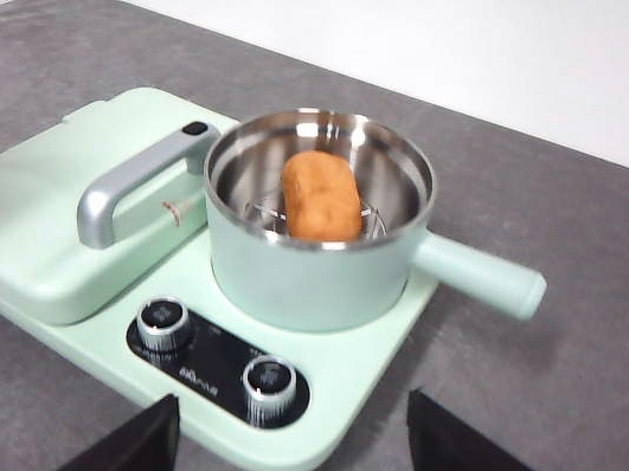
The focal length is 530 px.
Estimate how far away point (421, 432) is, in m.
0.109
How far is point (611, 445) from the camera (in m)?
0.388
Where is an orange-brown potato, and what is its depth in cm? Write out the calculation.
Pixel: (323, 206)
Edges: (284, 198), (357, 194)
Span in the image = sqrt((357 - 284)^2 + (198 - 194)^2) = 73 px
Actual span ≈ 5.1 cm
Distance from the camera = focal length * actual span / span in the image = 530 * 5.1 / 73 = 37.0 cm
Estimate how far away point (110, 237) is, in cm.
36.4
